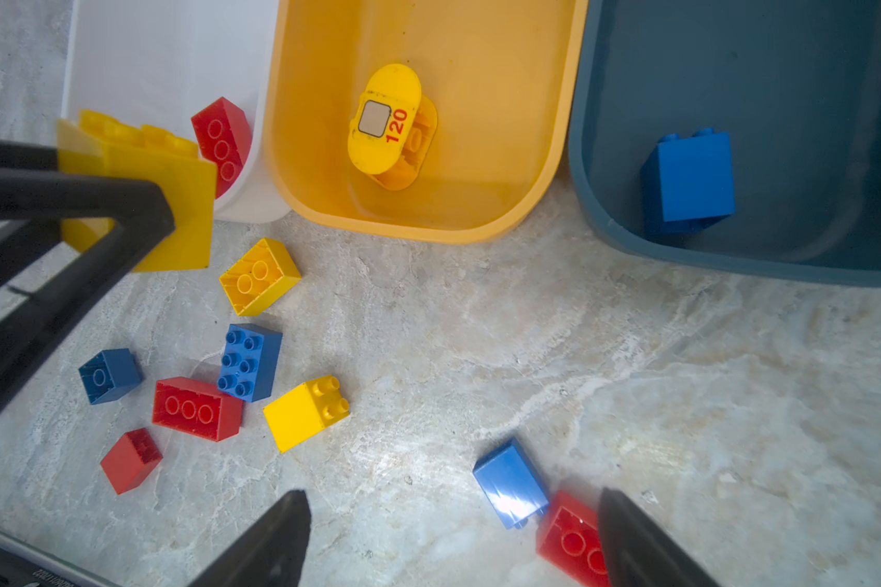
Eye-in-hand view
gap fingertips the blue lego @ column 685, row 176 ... 0.182 m.
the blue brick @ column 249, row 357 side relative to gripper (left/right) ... Left.
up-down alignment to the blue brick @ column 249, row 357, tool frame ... Down 0.055 m.
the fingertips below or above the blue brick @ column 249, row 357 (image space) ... Below.
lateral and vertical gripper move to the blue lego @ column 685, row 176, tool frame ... Right 0.118 m / up 0.066 m.
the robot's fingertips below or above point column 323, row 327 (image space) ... Below.
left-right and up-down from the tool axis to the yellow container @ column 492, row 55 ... Right 0.028 m / up 0.125 m.
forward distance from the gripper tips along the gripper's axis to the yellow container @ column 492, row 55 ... 0.214 m.
